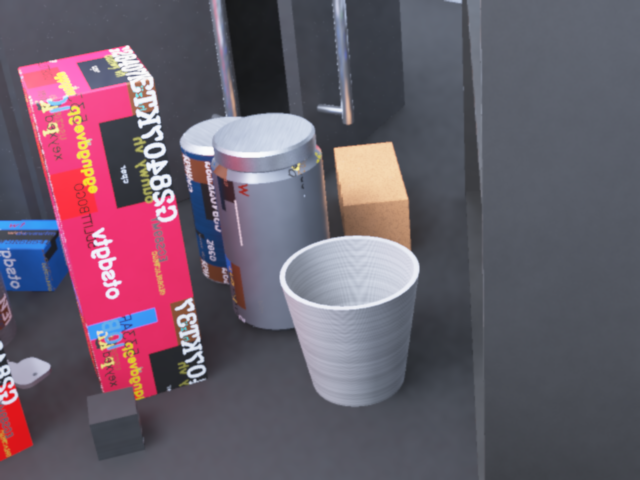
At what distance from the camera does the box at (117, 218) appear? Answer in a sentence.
The image puts the box at (117, 218) at a depth of 60.5 cm.
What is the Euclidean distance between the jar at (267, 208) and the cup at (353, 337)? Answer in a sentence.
The 3D distance between the jar at (267, 208) and the cup at (353, 337) comes to 11.8 cm.
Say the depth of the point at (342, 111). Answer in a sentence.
The point at (342, 111) lies at roughly 89.7 cm from the camera.
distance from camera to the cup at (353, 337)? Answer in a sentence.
The camera is separated from the cup at (353, 337) by 60.4 cm.
